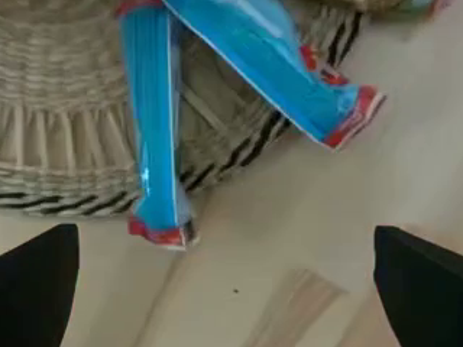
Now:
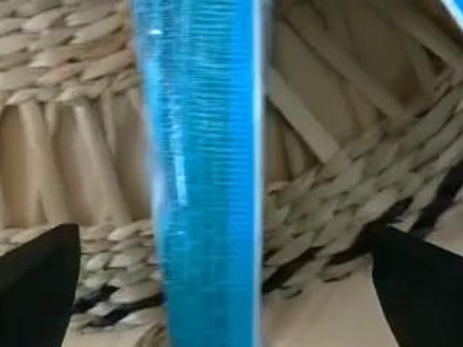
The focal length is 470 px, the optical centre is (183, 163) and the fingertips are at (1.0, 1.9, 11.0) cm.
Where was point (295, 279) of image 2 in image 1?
[205, 180]
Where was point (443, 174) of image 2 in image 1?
[262, 127]
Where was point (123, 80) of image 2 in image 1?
[126, 98]
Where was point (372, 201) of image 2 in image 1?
[234, 140]
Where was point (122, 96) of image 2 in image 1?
[126, 104]
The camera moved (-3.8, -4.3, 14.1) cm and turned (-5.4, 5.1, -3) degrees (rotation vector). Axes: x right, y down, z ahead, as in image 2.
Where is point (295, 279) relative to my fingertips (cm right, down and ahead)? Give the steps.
In image 1: (205, 180)
Lens distortion: small
With the camera's turn undone = (205, 180) rotated by (5.4, -5.1, 3) degrees = (163, 136)
Disparity in y = 136 - 279 = -143 px
Pixels from centre = 136 - 163 = -27 px
Depth = (focal length * move down - pixels from centre * move ahead) / disparity = (470 * (-4.3) - (-27) * 14.1) / (-143) = (-2021 - (-380.7)) / (-143) = -1640.3 / (-143) = 11.5 cm
Right of the camera = (x - centre x) * depth / focal length = (295 - 183) * 11.5 / 470 = 2.7 cm
Down from the camera = (y - centre y) * depth / focal length = (279 - 163) * 11.5 / 470 = 2.8 cm
Offset = (right, down, depth) - fingertips = (2.7, 2.8, 11.5) - (1.0, 1.9, 11.0) = (1.7, 0.9, 0.5) cm
Is that point where the fingertips would close? maybe
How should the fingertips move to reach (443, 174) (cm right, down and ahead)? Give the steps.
In image 1: (262, 127)
Lens distortion: small
With the camera's turn undone = (262, 127) rotated by (5.4, -5.1, 3) degrees = (223, 86)
Disparity in x = 223 - 443 = -220 px
Pixels from centre = 223 - 183 = 40 px
Depth = (focal length * move right - pixels from centre * move ahead) / disparity = (470 * (-3.8) - 40 * 14.1) / (-220) = (-1786 - 564) / (-220) = -2350 / (-220) = 10.7 cm
Right of the camera = (x - centre x) * depth / focal length = (443 - 183) * 10.7 / 470 = 5.9 cm
Down from the camera = (y - centre y) * depth / focal length = (174 - 163) * 10.7 / 470 = 0.3 cm
Offset = (right, down, depth) - fingertips = (5.9, 0.3, 10.7) - (1.0, 1.9, 11.0) = (4.9, -1.6, -0.3) cm
Is that point where the fingertips would close? maybe
